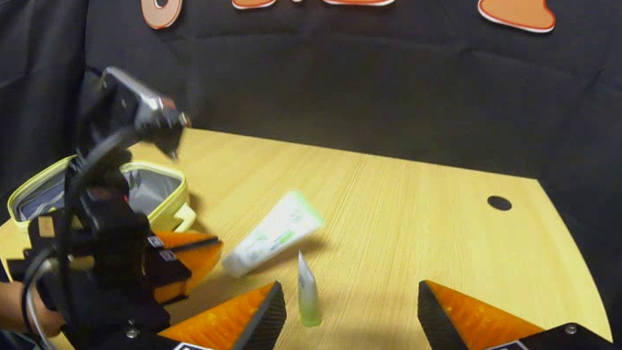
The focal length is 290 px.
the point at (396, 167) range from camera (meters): 0.607
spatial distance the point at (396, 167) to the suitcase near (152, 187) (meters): 0.533
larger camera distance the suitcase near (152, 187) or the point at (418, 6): suitcase near (152, 187)
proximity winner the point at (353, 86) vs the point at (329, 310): point at (329, 310)
